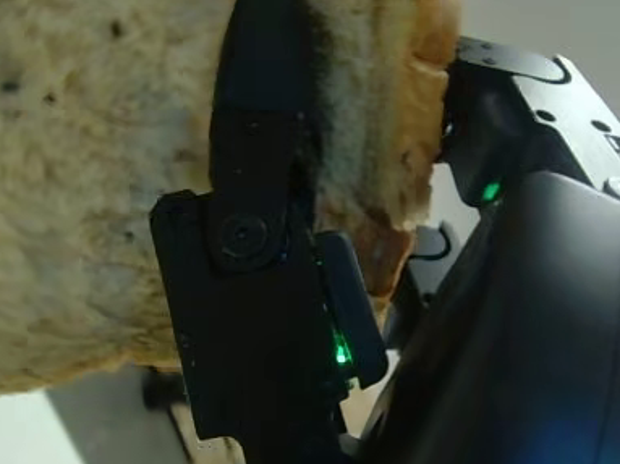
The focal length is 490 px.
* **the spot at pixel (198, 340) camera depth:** 7.5 centimeters.
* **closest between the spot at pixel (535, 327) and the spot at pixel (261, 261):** The spot at pixel (535, 327).
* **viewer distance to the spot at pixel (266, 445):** 7.1 centimeters.
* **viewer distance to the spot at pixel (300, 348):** 7.4 centimeters.
